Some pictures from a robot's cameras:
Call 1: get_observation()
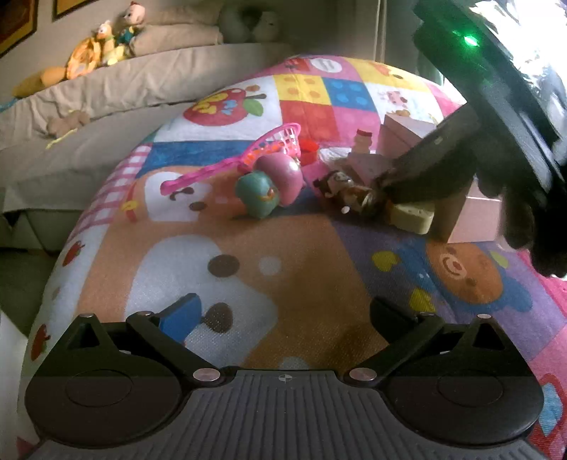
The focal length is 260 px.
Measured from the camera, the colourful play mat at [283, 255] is 19.2 cm away.
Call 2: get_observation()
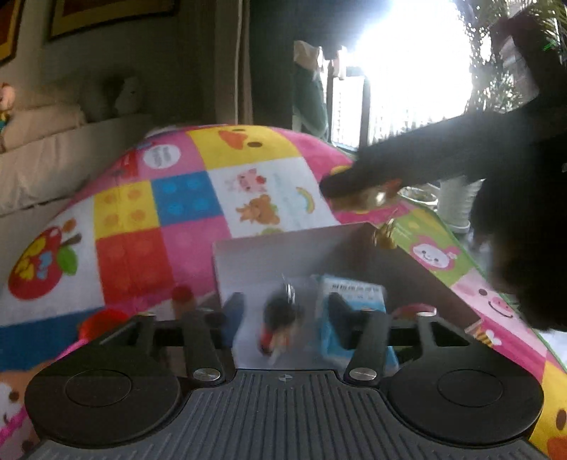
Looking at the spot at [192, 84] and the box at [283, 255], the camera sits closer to the box at [283, 255].
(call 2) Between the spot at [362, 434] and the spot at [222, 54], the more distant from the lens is the spot at [222, 54].
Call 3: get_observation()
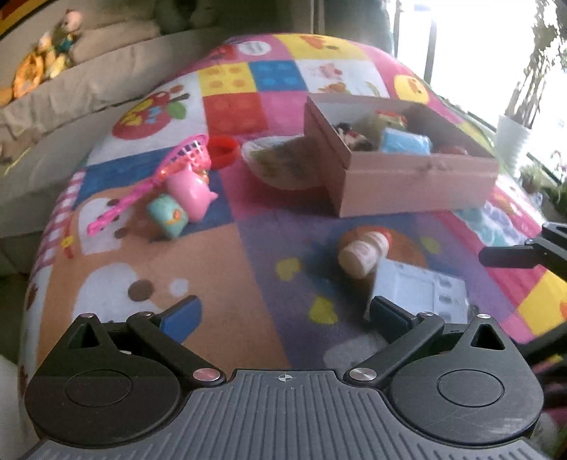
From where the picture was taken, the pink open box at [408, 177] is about 21.8 cm away.
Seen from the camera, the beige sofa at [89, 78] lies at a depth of 79.7 cm.
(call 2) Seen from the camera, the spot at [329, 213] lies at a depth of 47.9 cm.
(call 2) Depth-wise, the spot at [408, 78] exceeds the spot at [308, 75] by 70.4 cm.
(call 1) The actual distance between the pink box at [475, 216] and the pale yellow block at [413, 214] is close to 6.5 cm.
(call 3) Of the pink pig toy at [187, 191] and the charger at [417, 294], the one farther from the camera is the pink pig toy.
